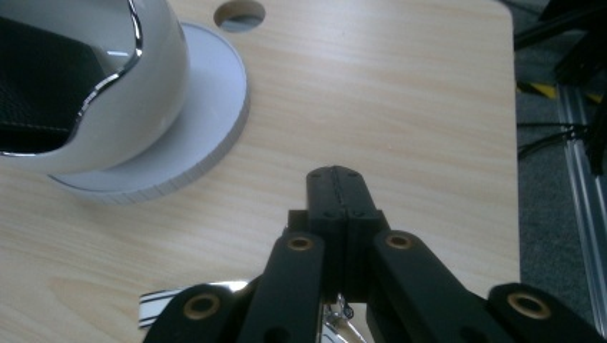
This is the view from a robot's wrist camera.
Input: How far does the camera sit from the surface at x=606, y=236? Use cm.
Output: 79.7
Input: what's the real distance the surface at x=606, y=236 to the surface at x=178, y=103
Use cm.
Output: 107.0
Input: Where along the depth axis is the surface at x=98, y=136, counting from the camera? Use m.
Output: 0.151
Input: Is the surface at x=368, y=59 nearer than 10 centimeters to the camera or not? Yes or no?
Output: no
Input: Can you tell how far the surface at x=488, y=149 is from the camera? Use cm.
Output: 22.0
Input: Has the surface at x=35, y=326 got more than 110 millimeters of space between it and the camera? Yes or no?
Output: yes
